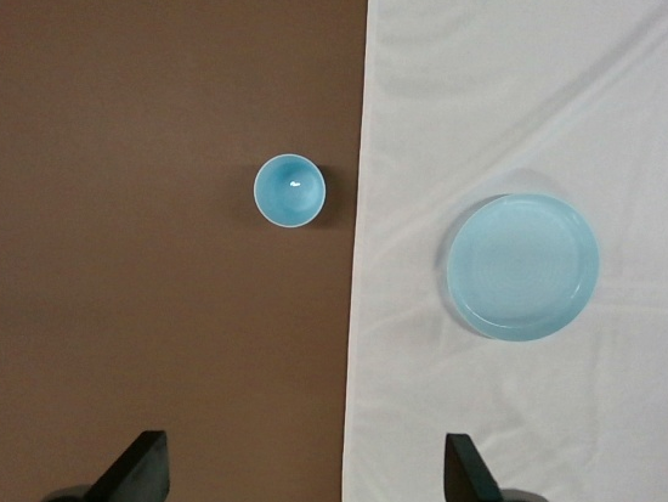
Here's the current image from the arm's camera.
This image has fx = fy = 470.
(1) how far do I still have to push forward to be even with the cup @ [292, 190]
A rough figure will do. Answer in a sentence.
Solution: In the pointing direction, the distance still to close between the jaws and the cup @ [292, 190] is 0.42 m.
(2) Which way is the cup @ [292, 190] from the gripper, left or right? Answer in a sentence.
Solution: The side of the gripper that the cup @ [292, 190] is on is the left.
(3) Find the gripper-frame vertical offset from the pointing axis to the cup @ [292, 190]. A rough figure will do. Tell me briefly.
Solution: Go 0.14 m up.
